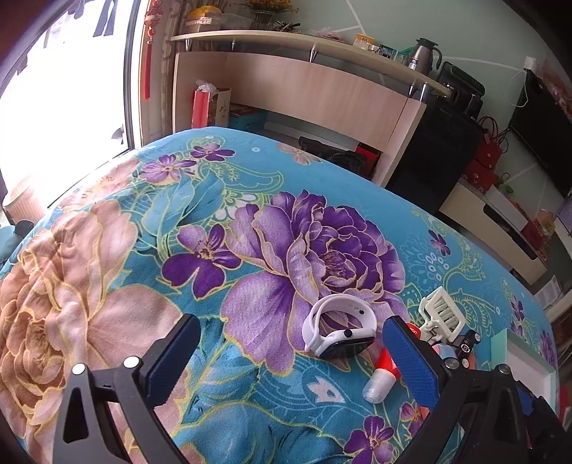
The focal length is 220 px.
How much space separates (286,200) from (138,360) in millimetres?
224

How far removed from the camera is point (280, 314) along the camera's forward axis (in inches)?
6.40

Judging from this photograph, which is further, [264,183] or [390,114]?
[390,114]

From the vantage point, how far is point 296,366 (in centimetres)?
13.8

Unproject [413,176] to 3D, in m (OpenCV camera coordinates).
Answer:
(0.679, -0.418, 1.021)

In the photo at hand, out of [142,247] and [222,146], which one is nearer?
[142,247]

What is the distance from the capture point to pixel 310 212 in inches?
9.85

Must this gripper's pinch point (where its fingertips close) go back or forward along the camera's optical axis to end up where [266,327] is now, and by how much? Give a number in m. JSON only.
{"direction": "forward", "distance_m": 0.021}

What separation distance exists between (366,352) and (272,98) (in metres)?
1.483

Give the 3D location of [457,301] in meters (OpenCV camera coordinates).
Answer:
(0.212, 0.063, 0.214)

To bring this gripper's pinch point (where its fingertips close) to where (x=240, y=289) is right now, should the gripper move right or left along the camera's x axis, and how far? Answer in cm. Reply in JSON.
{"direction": "left", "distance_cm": 3.9}

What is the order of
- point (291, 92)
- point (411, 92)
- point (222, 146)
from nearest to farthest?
point (222, 146), point (411, 92), point (291, 92)

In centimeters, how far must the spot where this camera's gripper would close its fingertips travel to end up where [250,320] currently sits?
4.0

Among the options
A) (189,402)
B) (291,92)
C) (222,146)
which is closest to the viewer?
(189,402)

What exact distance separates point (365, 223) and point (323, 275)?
0.355ft

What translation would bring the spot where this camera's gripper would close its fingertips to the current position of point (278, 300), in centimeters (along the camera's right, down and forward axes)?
(-0.9, 0.4, 3.9)

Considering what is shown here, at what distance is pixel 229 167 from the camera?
0.274 metres

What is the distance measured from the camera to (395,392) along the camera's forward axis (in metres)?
0.136

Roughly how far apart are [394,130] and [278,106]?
29.17 inches

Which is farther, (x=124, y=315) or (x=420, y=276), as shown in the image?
(x=420, y=276)

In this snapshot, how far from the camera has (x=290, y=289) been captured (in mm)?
179

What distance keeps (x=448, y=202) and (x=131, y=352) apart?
4.737ft

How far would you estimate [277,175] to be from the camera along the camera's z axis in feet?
0.938

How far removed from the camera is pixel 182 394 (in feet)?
0.343

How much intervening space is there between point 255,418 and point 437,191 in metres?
1.321

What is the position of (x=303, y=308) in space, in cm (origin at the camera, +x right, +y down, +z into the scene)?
(1.1, 4.5, 17.2)

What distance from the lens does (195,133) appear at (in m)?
0.331
